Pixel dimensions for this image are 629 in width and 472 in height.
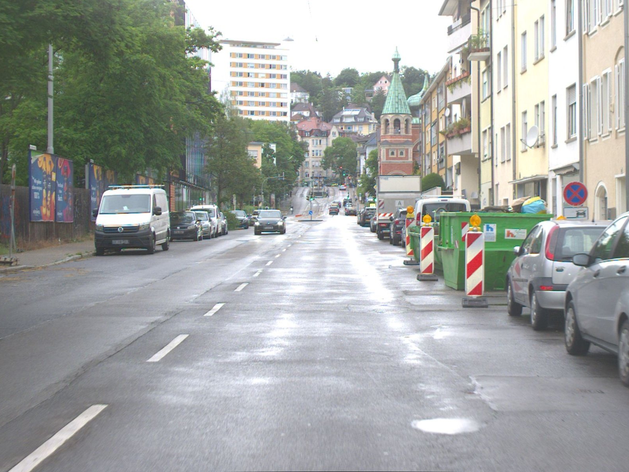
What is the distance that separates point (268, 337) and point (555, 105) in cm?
3445

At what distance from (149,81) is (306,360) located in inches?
2074

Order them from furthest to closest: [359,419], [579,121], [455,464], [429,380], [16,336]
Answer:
[579,121] > [16,336] > [429,380] > [359,419] > [455,464]

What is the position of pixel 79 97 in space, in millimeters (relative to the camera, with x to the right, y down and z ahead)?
(-11004, -6460, 63296)

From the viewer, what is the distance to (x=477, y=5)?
77070 millimetres

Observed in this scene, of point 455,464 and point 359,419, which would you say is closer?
point 455,464

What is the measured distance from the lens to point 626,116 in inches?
1415

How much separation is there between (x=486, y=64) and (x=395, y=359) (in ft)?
192

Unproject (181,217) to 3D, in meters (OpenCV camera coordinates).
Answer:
(-5.02, -0.70, 50.81)

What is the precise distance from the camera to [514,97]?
5756 centimetres

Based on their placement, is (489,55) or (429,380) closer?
(429,380)

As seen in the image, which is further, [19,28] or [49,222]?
[49,222]

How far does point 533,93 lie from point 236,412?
44356mm

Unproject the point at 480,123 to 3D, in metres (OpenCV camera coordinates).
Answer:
(8.88, -5.95, 71.85)

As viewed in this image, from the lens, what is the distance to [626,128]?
36.0 meters

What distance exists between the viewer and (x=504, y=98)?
6036 centimetres

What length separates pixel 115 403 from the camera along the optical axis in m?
10.7

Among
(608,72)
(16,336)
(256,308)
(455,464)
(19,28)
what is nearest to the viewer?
(455,464)

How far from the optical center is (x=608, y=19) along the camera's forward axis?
129 feet

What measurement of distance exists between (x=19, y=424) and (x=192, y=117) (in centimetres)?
5727

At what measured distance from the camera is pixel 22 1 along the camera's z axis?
28.9 metres

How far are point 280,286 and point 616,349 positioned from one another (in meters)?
12.6

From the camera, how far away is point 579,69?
43.5 meters
